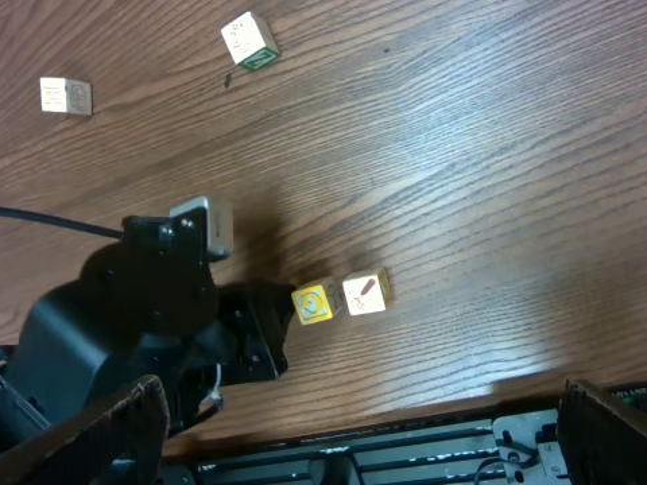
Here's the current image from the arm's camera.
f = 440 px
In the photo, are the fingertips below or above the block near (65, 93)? Below
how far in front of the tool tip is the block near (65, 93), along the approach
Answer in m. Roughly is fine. 0.35 metres
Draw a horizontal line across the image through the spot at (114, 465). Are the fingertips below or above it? Above
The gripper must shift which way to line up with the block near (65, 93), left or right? Left
